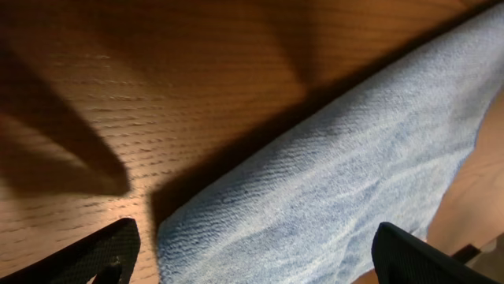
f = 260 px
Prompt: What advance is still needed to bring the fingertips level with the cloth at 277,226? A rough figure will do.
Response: roughly 2 in

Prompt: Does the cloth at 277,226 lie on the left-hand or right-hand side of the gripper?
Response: right

